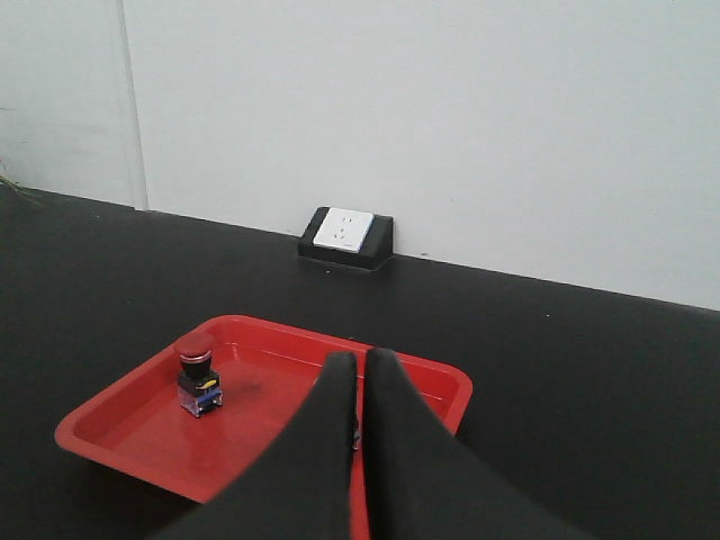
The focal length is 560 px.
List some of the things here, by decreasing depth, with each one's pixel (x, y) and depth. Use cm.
- black power outlet box: [377, 246], 92.5 cm
- red plastic tray: [137, 426], 54.1 cm

